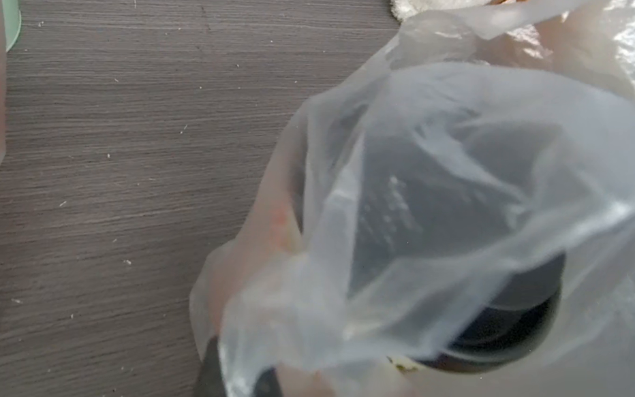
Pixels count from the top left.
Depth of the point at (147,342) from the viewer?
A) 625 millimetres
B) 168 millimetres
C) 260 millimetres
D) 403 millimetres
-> C)
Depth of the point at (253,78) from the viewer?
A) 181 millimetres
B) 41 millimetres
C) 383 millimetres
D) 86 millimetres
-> C)
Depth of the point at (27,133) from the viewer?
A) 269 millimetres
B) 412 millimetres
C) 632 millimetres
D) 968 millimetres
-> A)
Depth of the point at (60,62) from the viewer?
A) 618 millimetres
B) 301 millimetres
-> B)
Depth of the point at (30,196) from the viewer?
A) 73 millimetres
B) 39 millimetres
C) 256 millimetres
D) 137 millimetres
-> C)
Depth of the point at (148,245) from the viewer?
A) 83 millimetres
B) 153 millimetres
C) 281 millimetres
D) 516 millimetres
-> C)
